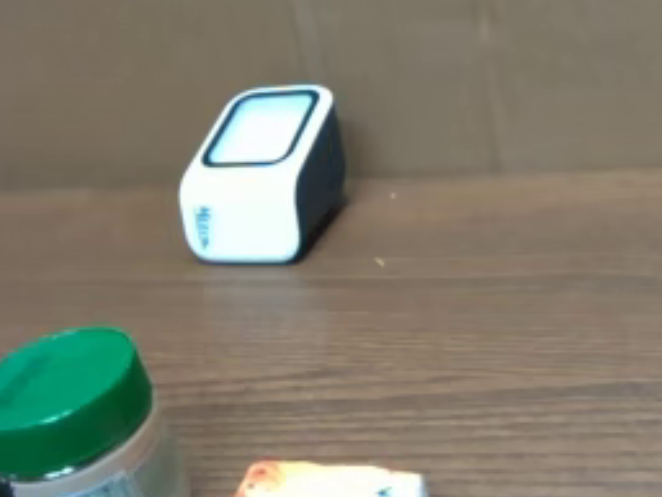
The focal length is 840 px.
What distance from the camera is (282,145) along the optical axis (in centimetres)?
58.6

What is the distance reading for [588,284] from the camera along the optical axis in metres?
0.476

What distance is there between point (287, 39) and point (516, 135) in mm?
198

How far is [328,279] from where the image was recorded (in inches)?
21.63

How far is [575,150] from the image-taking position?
61.6cm

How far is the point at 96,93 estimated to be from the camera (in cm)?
78.1

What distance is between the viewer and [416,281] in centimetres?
52.4

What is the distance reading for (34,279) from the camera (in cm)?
65.0

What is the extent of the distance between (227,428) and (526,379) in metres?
0.152

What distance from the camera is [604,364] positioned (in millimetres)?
408

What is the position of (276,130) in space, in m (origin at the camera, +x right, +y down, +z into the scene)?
(-0.036, -0.084, 0.600)

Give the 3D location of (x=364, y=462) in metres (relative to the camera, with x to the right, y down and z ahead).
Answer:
(0.017, 0.097, 0.387)

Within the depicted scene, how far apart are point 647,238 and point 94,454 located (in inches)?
13.61

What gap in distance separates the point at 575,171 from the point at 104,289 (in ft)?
1.162

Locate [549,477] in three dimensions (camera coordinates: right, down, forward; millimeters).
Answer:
(94, 97, 350)

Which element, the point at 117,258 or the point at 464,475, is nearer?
the point at 464,475

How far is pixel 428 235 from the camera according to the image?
57.5 centimetres

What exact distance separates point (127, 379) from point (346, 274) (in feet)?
0.761

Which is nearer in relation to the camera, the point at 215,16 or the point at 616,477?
the point at 616,477

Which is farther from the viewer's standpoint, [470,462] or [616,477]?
[470,462]

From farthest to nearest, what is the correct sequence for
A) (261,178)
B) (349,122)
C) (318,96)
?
(349,122), (318,96), (261,178)

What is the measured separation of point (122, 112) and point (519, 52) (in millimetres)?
371

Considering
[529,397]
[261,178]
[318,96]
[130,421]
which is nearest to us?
[130,421]
